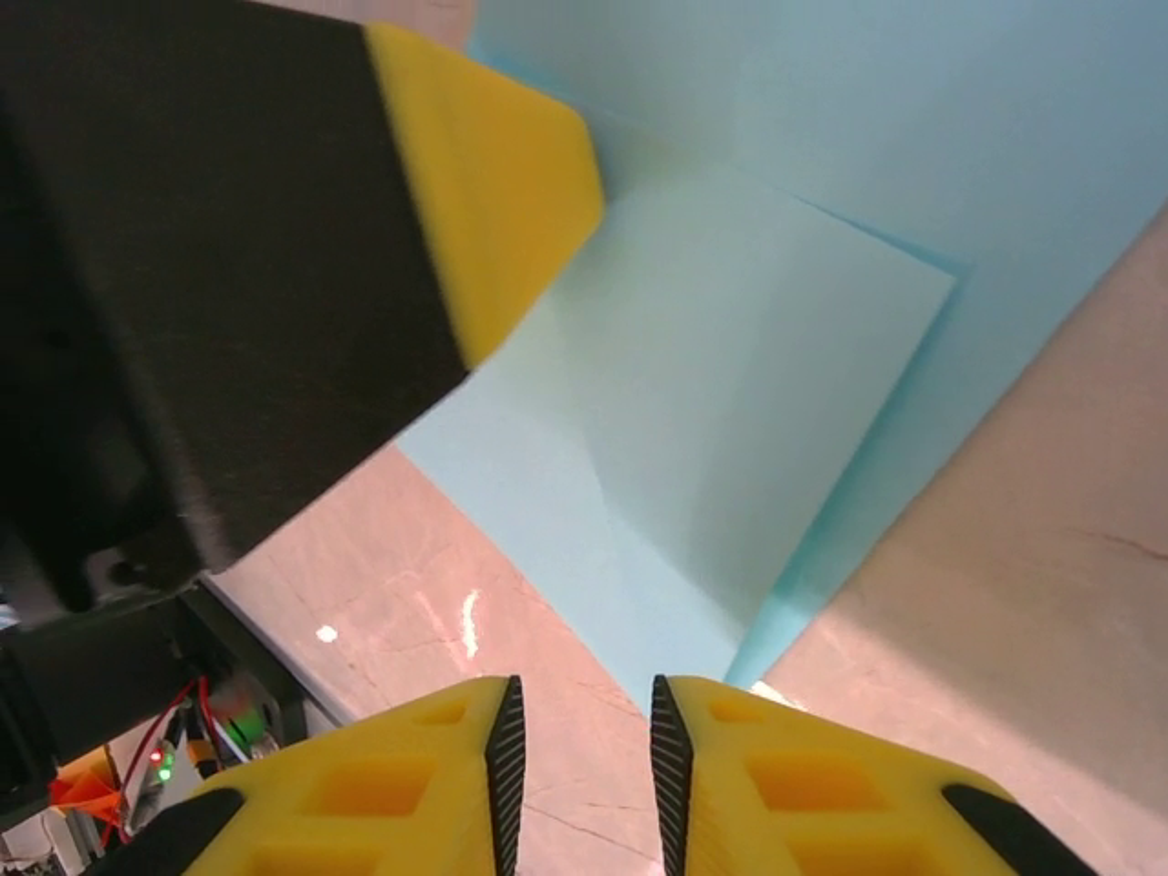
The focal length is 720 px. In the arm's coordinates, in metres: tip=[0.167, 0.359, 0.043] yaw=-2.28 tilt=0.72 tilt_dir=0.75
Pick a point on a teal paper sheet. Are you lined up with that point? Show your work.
Teal paper sheet: at (650, 446)
Going straight down, the gripper lands at: (723, 594)
Gap right in the image ≈ -0.015 m
Gap up in the image ≈ 0.022 m
Image right, in the arm's axes = (cos(yaw), sin(yaw)) = (cos(-2.28), sin(-2.28)) = (-0.651, -0.759)
Image up, in the arm's axes = (-sin(yaw), cos(yaw)) = (0.759, -0.651)
Move = gap right · image right + gap up · image up = -0.015 · (-0.651, -0.759) + 0.022 · (0.759, -0.651) = (0.026, -0.003) m
Target = tip + move = (0.167, 0.359) + (0.026, -0.003) = (0.193, 0.356) m
Length of the move = √(0.026² + (-0.003)²) = 0.026 m
Lined up (within 0.02 m)? 0.026 ≥ 0.02, so no
